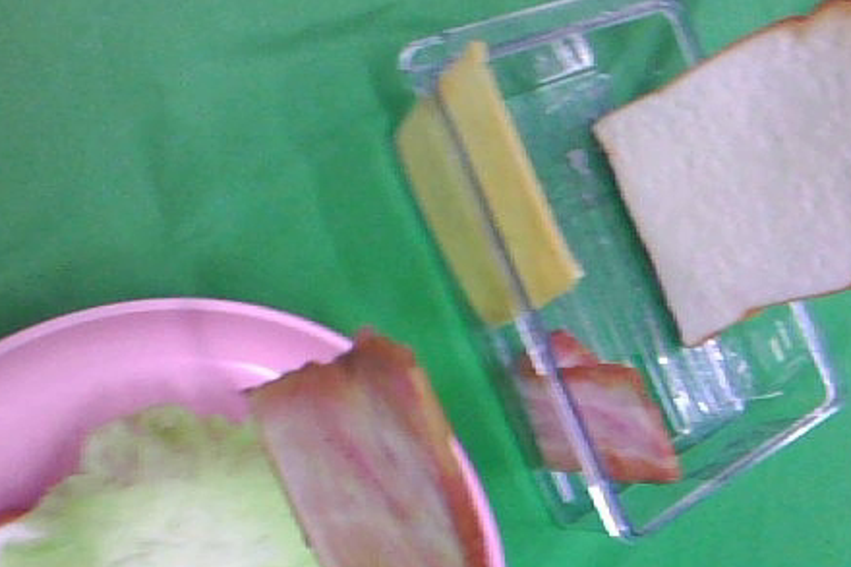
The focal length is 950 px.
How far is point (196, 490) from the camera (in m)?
0.294
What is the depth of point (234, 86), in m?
0.351
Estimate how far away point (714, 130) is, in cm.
37.6
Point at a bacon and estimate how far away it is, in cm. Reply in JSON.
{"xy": [621, 420], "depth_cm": 31.5}
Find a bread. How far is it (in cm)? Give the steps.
Pixel: (793, 165)
Opposite edges: (741, 42), (847, 287)
Size in pixels = sqrt((847 - 741)**2 + (287 - 42)**2) = 267 px
Physical size ~ 9.9 cm
Depth = focal length * physical size / size in pixels = 950 * 9.9 / 267 = 35.2 cm
